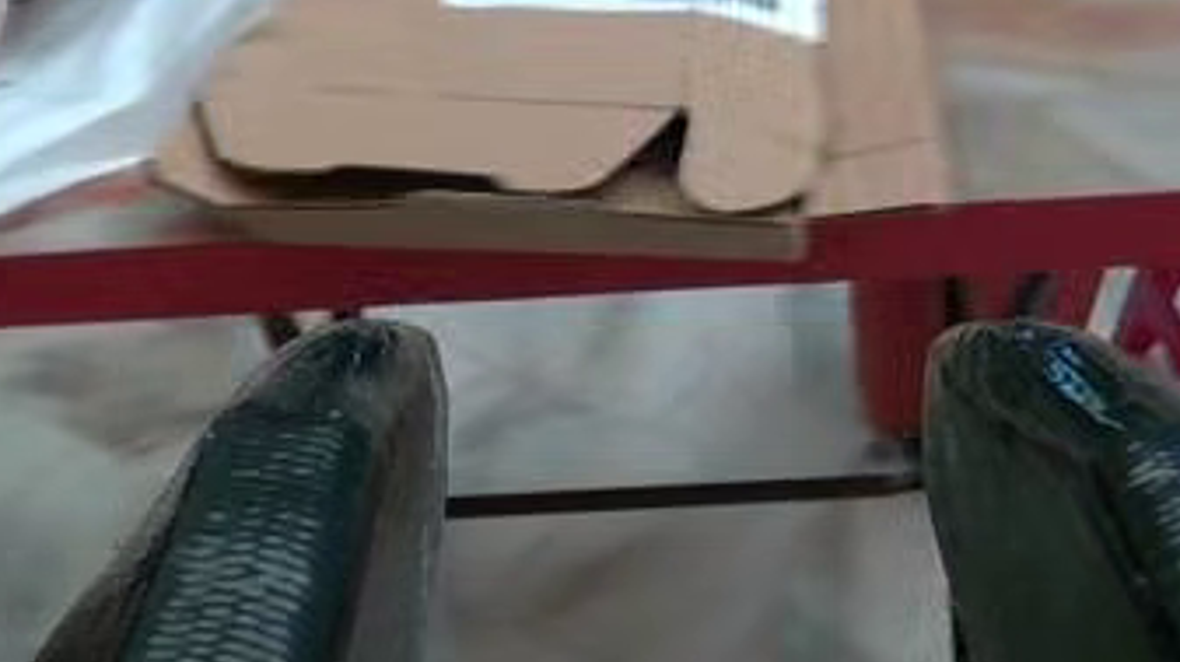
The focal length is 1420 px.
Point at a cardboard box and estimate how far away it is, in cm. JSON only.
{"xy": [393, 113], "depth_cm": 30.7}
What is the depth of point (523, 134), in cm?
29.6
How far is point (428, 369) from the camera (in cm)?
9.7
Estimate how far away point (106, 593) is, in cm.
6.4
